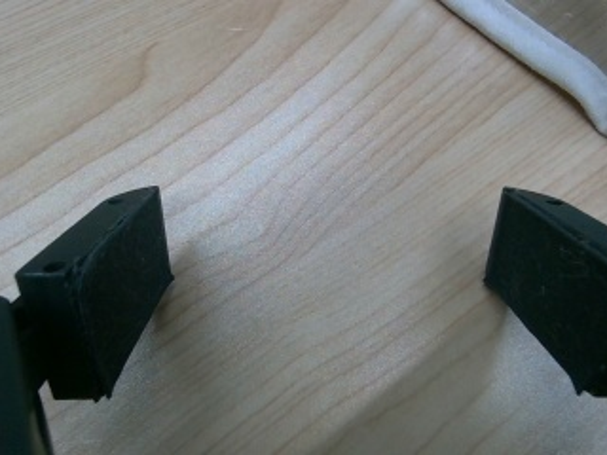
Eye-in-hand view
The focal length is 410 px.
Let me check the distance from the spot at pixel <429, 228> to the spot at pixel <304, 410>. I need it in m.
0.055
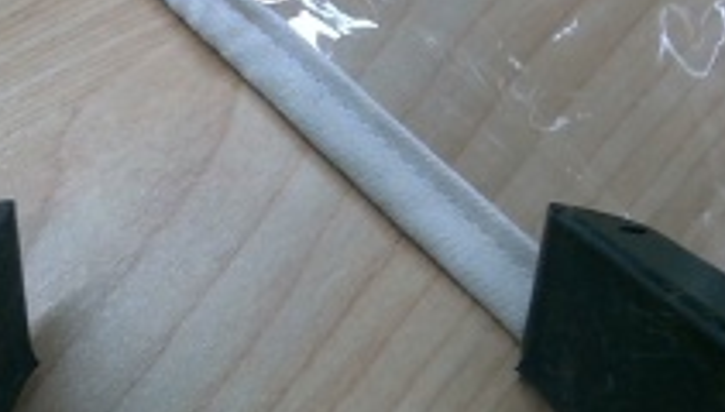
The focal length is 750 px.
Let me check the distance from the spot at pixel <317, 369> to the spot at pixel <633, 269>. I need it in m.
0.042
